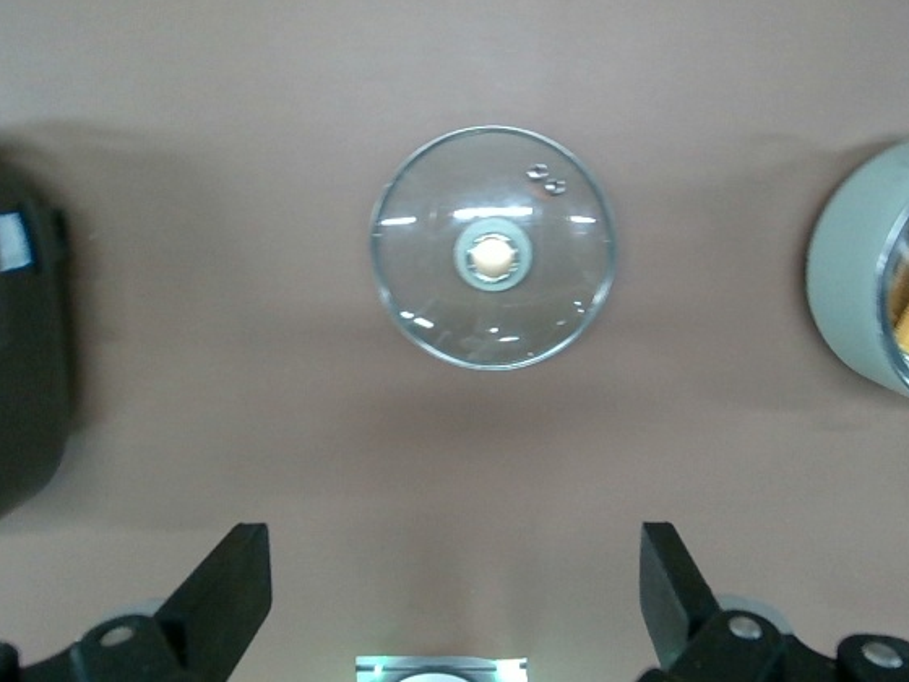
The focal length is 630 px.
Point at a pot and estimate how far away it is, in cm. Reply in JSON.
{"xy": [857, 276], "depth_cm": 52.9}
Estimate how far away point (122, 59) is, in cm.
57.9
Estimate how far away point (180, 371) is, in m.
0.640
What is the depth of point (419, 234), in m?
0.616
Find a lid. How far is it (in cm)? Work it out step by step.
Location: (442, 310)
Edge pixels: (370, 247), (616, 247)
Span in pixels = 616 - 370 = 246 px
Actual span ≈ 24.1 cm
Distance = focal length * actual span / span in pixels = 630 * 24.1 / 246 = 61.7 cm
